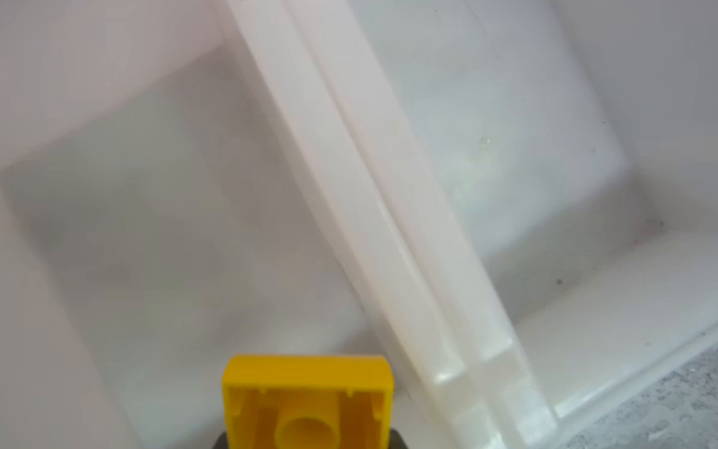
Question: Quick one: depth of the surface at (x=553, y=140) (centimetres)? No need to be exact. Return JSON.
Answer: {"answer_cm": 17}

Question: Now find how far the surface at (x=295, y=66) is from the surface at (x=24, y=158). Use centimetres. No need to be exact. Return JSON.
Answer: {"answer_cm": 13}

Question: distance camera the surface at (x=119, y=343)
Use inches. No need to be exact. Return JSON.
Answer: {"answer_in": 6}

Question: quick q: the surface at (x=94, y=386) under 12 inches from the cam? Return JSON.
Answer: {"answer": true}

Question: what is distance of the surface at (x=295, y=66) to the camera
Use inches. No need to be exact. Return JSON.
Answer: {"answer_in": 3}

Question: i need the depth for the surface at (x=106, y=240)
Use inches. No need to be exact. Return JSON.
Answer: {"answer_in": 6}

